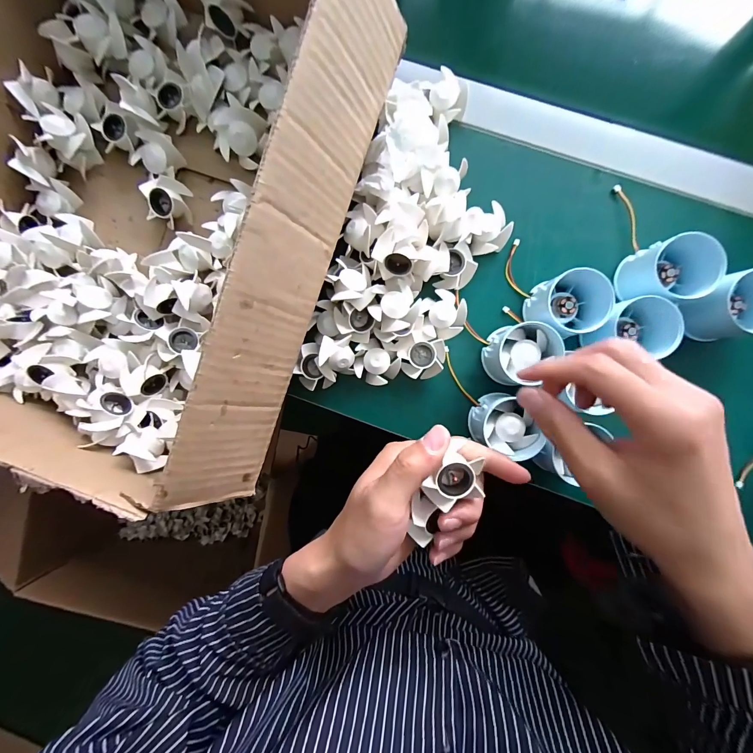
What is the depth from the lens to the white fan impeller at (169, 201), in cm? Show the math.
Edges: (140, 192), (192, 192)
Actual span across the view ~ 4.8 cm
Span in pixels = 192 - 140 = 52 px
Focal length ~ 340 px
Depth = focal length * actual span / span in pixels = 340 * 4.8 / 52 = 31.4 cm
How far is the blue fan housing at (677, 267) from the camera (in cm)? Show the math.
Edges: (613, 284), (726, 255)
Actual span across the view ~ 9.9 cm
Span in pixels = sqrt((726 - 613)**2 + (284 - 255)**2) = 117 px
Depth = focal length * actual span / span in pixels = 340 * 9.9 / 117 = 28.8 cm
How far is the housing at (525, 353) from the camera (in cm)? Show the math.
Edges: (481, 353), (564, 353)
Actual span across the view ~ 7.3 cm
Span in pixels = 564 - 481 = 83 px
Depth = focal length * actual span / span in pixels = 340 * 7.3 / 83 = 29.9 cm
